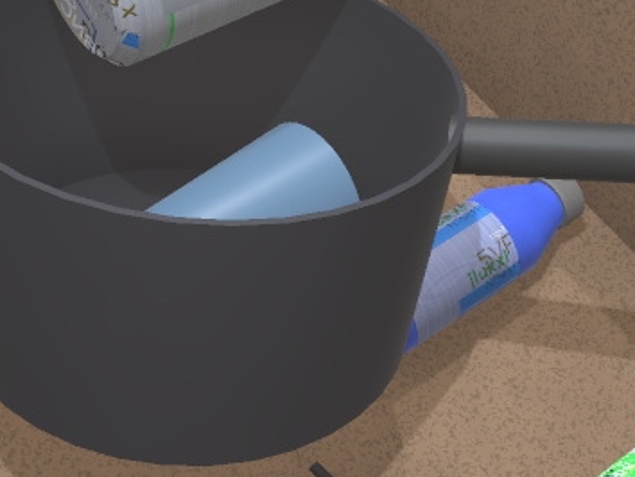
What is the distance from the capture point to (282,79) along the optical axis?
0.532 m

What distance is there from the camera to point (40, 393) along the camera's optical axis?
1.352ft

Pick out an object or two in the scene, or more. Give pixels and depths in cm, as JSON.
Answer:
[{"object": "pot", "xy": [248, 294], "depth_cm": 36.9}]

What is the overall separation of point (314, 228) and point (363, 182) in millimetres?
172

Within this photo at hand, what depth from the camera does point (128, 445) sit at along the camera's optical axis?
1.355 ft

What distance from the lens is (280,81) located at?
0.533 meters

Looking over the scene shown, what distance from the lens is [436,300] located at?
52.8 cm

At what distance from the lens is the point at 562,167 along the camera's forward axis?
410mm

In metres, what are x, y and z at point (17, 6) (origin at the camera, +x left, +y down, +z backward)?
(0.122, -0.094, -0.473)

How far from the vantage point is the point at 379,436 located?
0.532 meters

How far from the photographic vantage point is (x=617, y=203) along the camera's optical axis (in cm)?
59.0

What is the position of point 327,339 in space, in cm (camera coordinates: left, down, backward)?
(-0.4, 3.6, -39.9)
